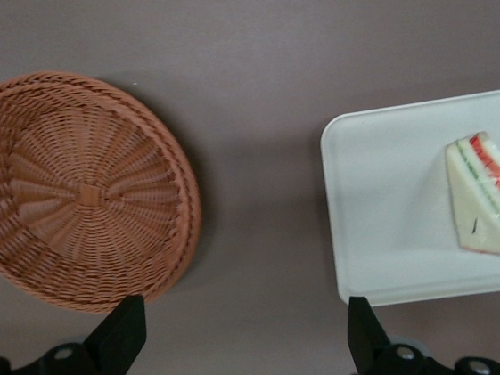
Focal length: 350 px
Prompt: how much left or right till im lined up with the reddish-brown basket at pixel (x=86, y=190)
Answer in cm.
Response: My estimate is 22.4cm to the left.

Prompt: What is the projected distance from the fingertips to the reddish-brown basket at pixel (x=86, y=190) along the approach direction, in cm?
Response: About 27.7cm along the axis.

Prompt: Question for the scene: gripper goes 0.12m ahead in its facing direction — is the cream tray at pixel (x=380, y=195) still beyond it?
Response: yes

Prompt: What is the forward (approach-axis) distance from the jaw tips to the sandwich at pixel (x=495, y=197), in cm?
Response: 20.7cm along the approach axis.

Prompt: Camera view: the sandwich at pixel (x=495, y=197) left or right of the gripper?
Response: The answer is right.

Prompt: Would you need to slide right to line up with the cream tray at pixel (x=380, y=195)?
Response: yes

